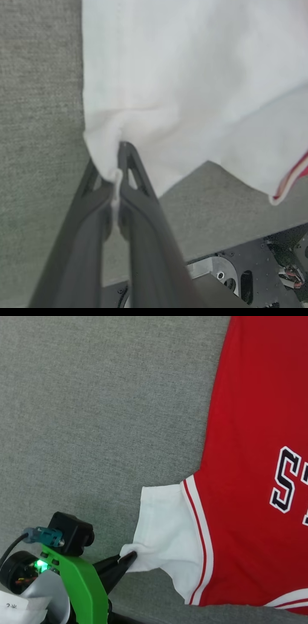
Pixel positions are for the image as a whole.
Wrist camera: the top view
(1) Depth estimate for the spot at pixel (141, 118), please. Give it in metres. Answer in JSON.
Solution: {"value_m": 0.111}
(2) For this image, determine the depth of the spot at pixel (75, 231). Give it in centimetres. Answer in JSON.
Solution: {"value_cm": 6.9}
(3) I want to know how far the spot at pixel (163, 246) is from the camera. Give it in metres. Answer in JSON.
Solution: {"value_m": 0.069}
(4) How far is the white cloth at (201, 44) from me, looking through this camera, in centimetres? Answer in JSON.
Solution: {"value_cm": 11.4}
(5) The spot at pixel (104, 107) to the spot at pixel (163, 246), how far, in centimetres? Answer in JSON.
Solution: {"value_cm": 5.6}
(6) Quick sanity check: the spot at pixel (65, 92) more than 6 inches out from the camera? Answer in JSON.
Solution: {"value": false}
